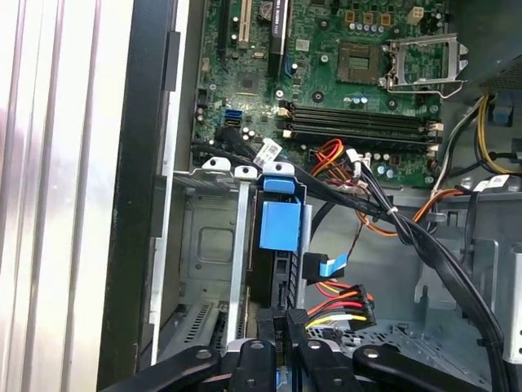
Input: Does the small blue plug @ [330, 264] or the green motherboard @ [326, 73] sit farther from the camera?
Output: The green motherboard
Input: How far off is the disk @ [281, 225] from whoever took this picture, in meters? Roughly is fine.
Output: About 0.18 meters
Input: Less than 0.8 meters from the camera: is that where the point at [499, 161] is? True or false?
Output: True
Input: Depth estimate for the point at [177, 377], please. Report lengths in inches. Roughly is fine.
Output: About 4 inches
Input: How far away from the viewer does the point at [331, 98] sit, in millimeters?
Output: About 324 millimeters
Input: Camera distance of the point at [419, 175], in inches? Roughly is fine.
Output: About 13 inches
